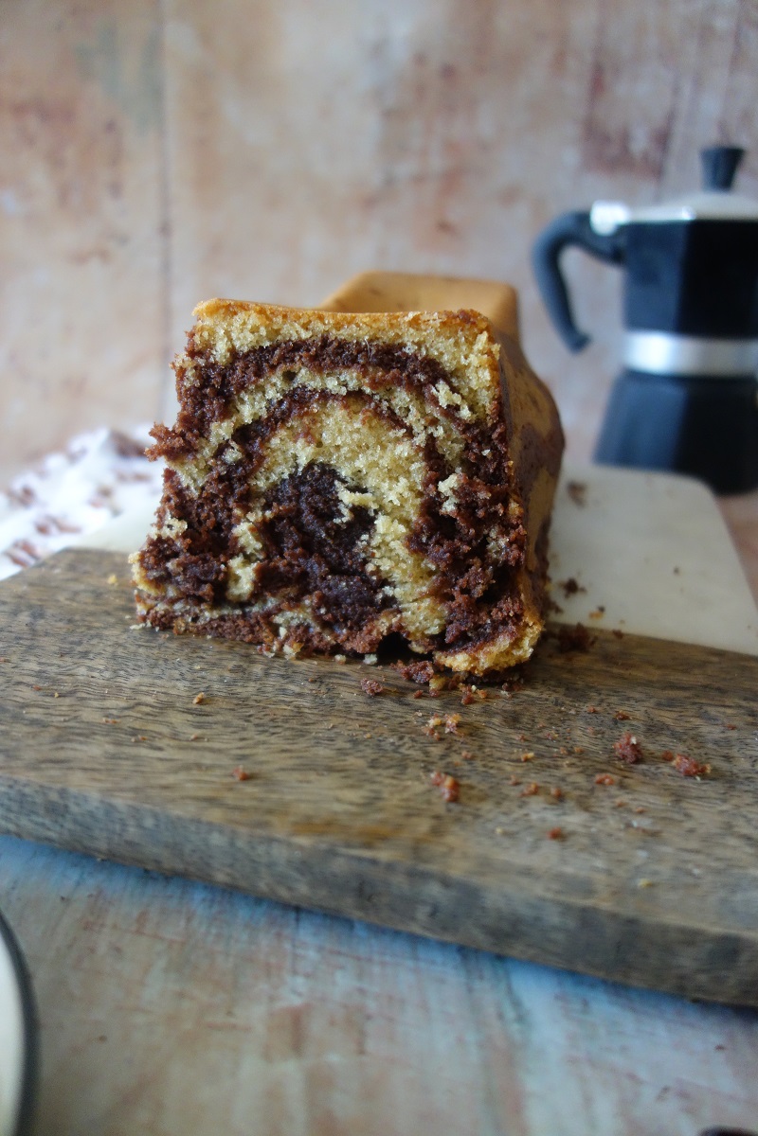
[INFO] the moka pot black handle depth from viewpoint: 69.4 centimetres
